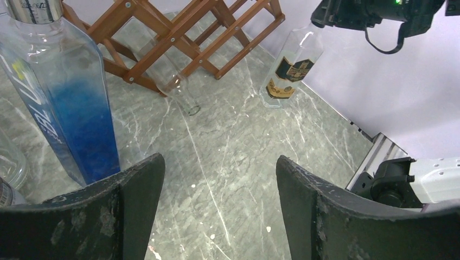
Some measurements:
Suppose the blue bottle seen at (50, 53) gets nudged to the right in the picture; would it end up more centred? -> Yes.
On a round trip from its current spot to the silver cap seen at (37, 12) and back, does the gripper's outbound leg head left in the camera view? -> Yes.
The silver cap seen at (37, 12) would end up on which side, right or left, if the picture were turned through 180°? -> Right.
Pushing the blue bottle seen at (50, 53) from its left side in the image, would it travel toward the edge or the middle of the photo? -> The middle.
